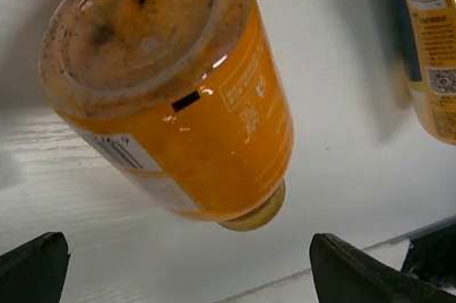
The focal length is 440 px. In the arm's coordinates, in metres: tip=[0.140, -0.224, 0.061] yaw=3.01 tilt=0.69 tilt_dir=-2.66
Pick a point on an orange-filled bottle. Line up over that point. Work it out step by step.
Orange-filled bottle: pixel (157, 62)
Going straight down, the gripper lands at: (115, 175)
Gap right in the image ≈ -0.009 m, after correcting for the viewing angle (in raw pixels, the point is right of the landing spot)
Gap up in the image ≈ 0.061 m
Image right, in the arm's axes = (cos(yaw), sin(yaw)) = (cos(3.01), sin(3.01)) = (-0.991, 0.131)
Image up, in the arm's axes = (-sin(yaw), cos(yaw)) = (-0.131, -0.991)
Move = gap right × image right + gap up × image up = -0.009 × (-0.991, 0.131) + 0.061 × (-0.131, -0.991) = (0.001, -0.062) m
Goal = tip + move = (0.140, -0.224) + (0.001, -0.062) = (0.141, -0.286) m
Length of the move = √(0.001² + (-0.062)²) = 0.062 m
Lined up before the move (within 0.02 m)? 0.062 ≥ 0.02, so no
